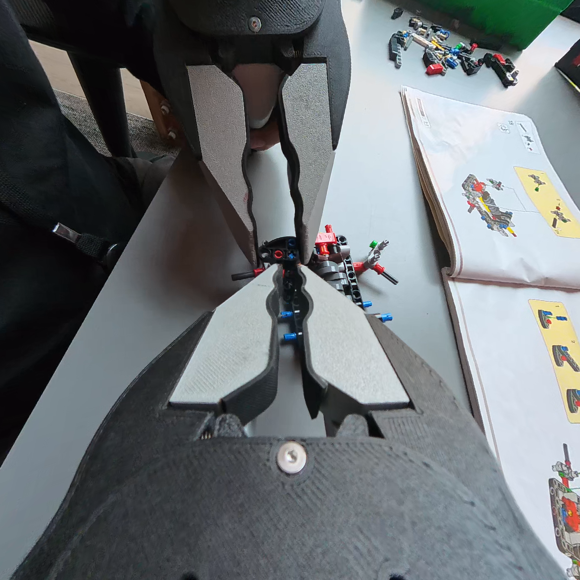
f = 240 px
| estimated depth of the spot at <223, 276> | 18 cm |
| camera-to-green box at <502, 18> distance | 39 cm |
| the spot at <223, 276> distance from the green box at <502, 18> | 60 cm |
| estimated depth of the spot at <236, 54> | 12 cm |
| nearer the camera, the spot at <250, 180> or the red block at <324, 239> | The red block at <324, 239> |
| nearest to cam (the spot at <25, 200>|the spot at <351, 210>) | The spot at <25, 200> |
